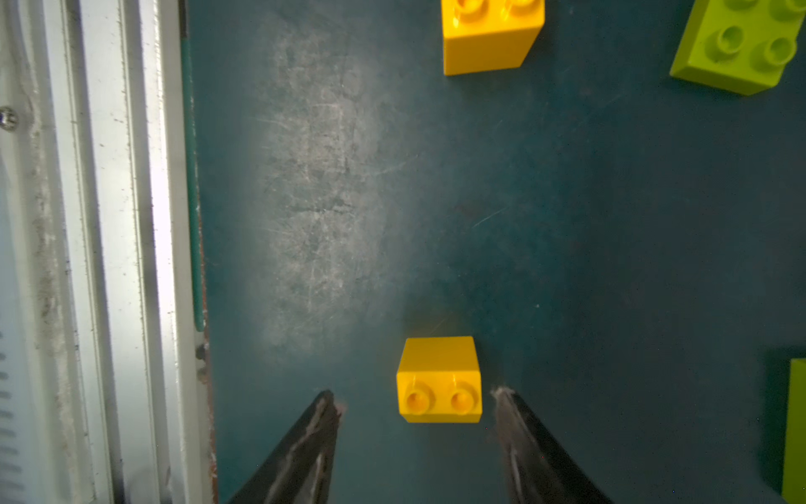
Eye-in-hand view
<question>If I crop the image to keep only what lies left of the gripper, will the green brick located at (737, 48) still be in the crop?
[1] no
[2] yes</question>
<answer>[1] no</answer>
<question>Were this image turned on its side counterclockwise, would the green brick located at (737, 48) be shown below or above the yellow brick located at (438, 371)?
[1] above
[2] below</question>
<answer>[1] above</answer>
